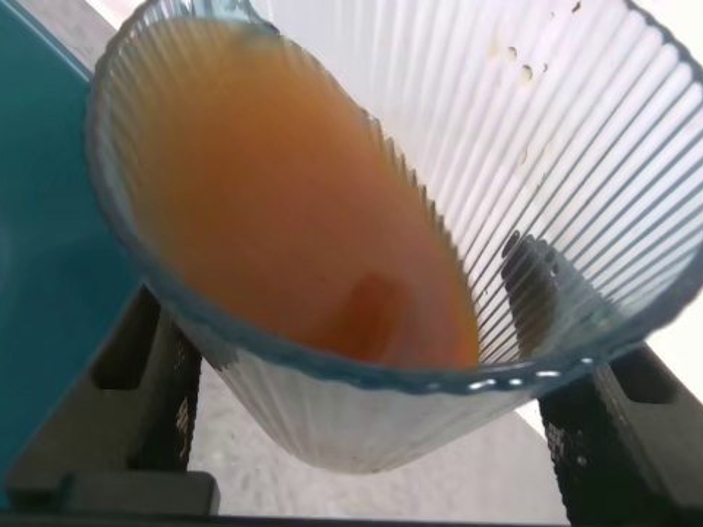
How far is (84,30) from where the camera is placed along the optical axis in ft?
0.855

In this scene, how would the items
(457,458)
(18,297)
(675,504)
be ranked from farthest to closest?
(457,458), (18,297), (675,504)

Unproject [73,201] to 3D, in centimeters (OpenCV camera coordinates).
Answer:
(-11.5, -2.6, 19.0)

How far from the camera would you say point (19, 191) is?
7.63 inches

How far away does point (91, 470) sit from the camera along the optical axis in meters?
0.062

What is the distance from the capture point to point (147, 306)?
3.52 inches

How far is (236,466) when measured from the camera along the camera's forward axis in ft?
0.895

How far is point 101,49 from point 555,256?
0.896ft

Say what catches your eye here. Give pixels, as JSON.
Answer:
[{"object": "reddish-brown liquid", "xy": [280, 205]}, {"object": "cup", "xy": [516, 191]}]

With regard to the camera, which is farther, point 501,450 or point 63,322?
point 501,450

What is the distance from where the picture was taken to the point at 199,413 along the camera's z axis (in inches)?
10.36

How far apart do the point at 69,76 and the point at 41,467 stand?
15.3 centimetres

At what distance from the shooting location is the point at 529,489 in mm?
610

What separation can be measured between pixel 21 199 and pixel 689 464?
0.235 meters

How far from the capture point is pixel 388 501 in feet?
1.240

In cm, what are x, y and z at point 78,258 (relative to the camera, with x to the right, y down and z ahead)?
(-11.0, -0.2, 18.5)

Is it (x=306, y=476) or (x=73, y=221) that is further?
(x=306, y=476)
